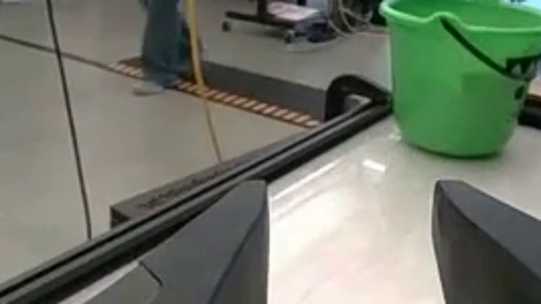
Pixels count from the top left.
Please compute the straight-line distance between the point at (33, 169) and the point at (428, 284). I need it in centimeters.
229.6 centimeters
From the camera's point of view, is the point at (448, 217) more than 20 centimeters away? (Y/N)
N
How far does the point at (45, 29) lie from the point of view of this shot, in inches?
177.8 inches
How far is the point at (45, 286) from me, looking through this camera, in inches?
15.6 inches
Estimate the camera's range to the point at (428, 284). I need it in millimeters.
431 millimeters
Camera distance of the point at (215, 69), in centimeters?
373.3 centimeters
